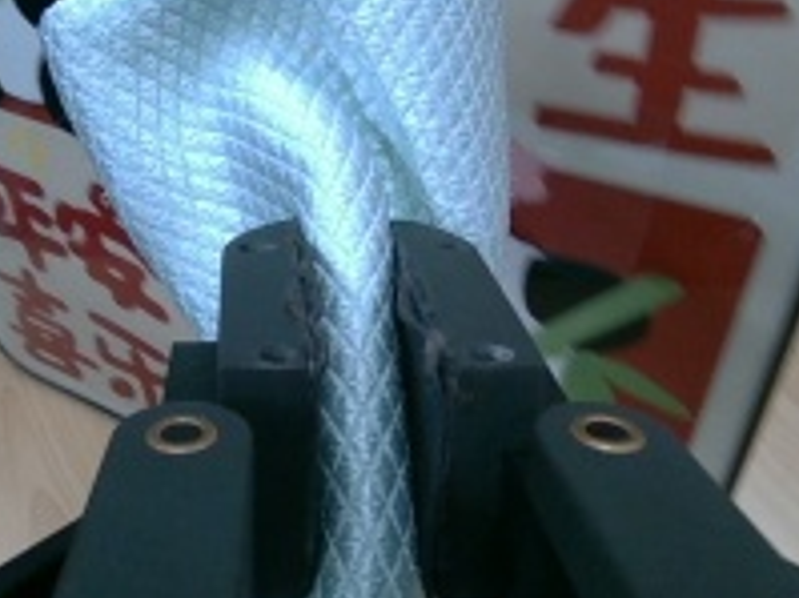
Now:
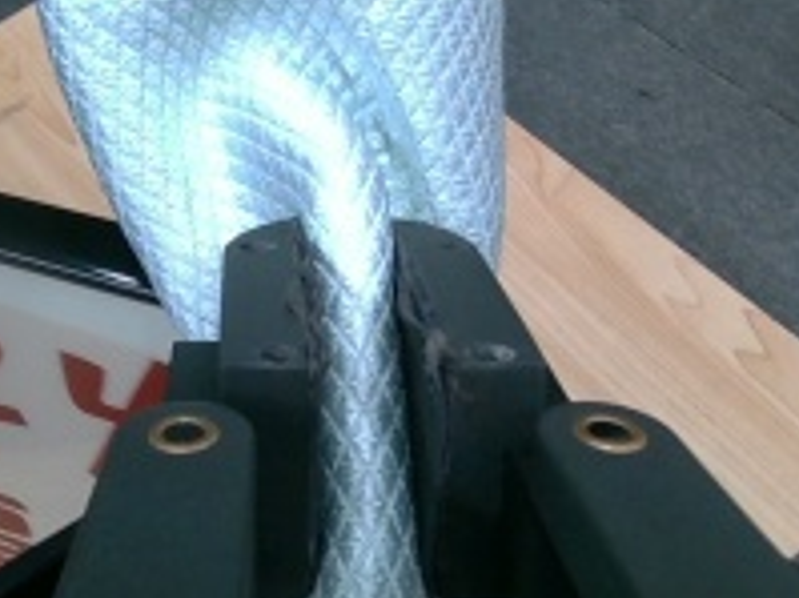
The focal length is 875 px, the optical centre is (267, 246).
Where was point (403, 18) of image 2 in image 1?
moved
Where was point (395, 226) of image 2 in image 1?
moved
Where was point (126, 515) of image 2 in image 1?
on the gripper
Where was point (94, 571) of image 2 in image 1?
on the gripper
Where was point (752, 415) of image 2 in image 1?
out of view
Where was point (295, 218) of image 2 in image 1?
moved
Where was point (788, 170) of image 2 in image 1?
out of view
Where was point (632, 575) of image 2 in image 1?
on the gripper
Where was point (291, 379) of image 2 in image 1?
on the gripper
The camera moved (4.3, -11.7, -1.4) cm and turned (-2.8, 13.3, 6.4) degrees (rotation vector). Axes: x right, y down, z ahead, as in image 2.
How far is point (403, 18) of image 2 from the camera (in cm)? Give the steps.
Match in image 1: it moved, so can't triangulate
Depth ≈ 10.5 cm
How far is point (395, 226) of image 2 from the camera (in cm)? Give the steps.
Match in image 1: it moved, so can't triangulate
Depth ≈ 9.9 cm
